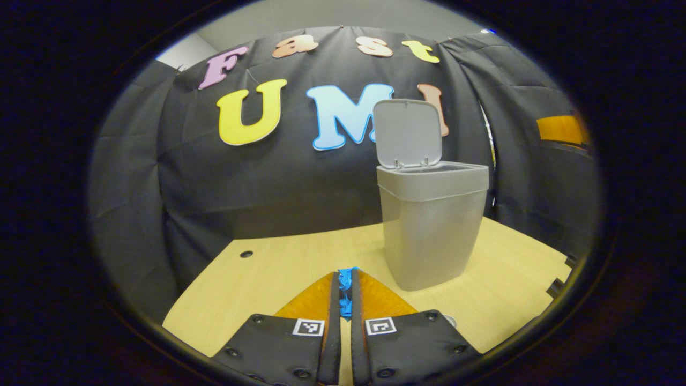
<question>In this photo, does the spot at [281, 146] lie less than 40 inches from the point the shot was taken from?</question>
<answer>yes</answer>
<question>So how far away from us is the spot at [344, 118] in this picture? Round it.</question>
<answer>26 inches</answer>
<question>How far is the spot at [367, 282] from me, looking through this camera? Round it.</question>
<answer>4 inches</answer>
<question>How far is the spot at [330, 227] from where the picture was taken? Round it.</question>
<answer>31 inches</answer>
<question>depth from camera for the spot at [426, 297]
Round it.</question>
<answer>12 inches</answer>
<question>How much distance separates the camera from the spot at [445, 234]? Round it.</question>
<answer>11 inches</answer>
